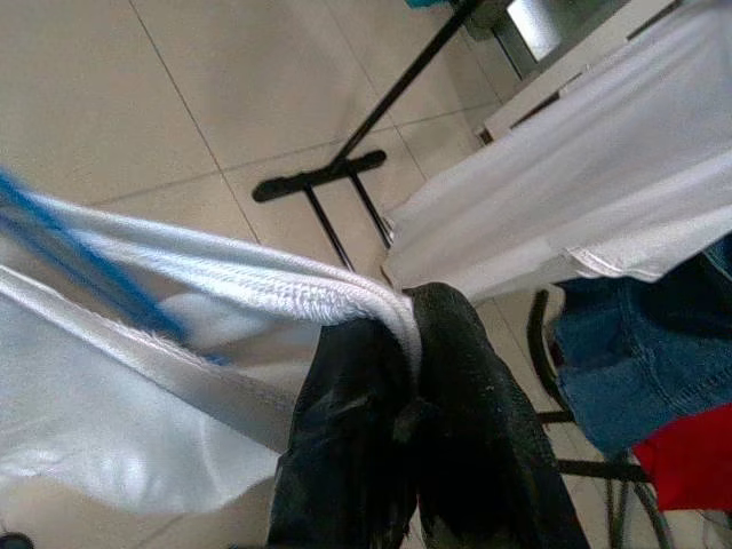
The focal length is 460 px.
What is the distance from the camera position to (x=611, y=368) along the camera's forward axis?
0.591m

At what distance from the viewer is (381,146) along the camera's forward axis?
1.228m

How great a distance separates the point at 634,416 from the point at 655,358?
0.274 feet

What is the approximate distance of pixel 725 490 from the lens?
1.927 ft

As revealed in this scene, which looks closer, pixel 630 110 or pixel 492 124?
pixel 630 110

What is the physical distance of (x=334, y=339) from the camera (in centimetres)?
7.3

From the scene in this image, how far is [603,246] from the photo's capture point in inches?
20.73

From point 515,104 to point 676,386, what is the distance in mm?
974

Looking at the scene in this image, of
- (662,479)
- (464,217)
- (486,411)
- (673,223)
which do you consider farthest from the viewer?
(464,217)

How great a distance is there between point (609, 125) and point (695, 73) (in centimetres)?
11.0

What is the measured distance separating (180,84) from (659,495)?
114.4 cm

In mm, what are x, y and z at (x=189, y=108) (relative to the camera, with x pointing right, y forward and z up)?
(-381, 984, 353)

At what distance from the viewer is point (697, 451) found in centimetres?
60.9

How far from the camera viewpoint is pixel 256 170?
101.4 centimetres

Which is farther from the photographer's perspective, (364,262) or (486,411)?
(364,262)

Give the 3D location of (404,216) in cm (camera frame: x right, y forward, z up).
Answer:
(8.8, 105.8, 12.6)

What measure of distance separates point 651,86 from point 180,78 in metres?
0.893

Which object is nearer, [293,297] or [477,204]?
[293,297]

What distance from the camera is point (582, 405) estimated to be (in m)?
0.615

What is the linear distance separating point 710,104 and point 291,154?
31.46 inches

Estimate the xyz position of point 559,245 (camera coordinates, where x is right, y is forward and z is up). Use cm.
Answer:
(24.8, 58.5, 3.4)

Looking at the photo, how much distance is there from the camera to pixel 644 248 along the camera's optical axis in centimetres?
50.6

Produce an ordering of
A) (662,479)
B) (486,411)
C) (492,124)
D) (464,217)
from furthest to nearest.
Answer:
(492,124) → (464,217) → (662,479) → (486,411)
